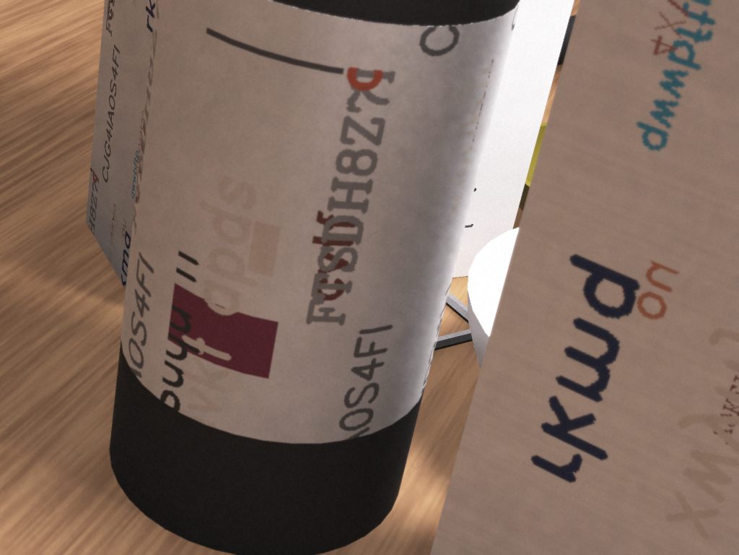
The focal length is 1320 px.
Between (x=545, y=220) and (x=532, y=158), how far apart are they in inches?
12.57

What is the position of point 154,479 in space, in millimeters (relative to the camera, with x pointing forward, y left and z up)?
(360, 58, -55)

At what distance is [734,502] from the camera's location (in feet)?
0.906

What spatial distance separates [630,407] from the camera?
0.281 metres

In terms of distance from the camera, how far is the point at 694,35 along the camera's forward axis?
0.805 feet

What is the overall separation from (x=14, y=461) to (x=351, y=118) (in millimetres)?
154

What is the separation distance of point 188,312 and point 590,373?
105 millimetres

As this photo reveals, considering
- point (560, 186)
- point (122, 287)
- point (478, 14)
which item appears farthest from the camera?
point (122, 287)

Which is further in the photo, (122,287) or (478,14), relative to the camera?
(122,287)

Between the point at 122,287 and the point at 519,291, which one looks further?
the point at 122,287

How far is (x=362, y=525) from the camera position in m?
0.372

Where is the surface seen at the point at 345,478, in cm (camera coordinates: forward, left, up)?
(35.5, 0.7, -5.4)

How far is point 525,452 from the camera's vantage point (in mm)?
299

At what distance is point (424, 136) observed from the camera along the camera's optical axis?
1.004ft

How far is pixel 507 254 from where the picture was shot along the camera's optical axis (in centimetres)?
44.7

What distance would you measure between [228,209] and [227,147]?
16mm

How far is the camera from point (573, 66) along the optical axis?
0.260 m

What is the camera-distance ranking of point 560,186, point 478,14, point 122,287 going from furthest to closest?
point 122,287 → point 478,14 → point 560,186

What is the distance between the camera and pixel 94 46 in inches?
25.63

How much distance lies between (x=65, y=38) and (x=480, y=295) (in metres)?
0.316

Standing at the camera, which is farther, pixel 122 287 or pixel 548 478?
pixel 122 287

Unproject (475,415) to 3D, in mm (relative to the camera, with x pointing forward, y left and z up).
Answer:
(303, -24, -32)

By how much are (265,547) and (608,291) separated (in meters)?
0.135
